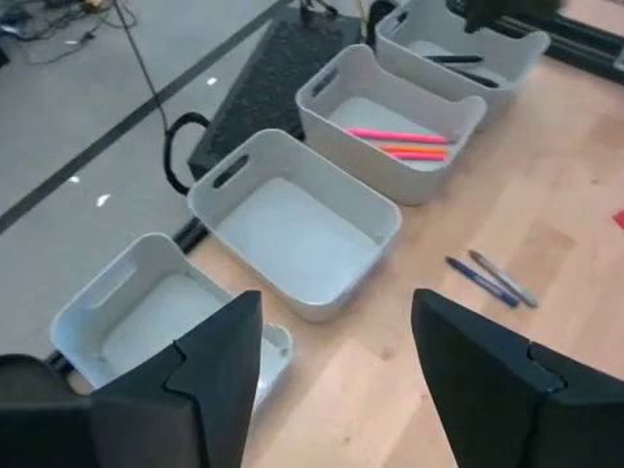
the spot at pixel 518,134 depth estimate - 571 mm
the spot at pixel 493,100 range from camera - 510 mm
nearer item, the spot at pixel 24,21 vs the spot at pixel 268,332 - the spot at pixel 268,332
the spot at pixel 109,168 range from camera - 1642 mm
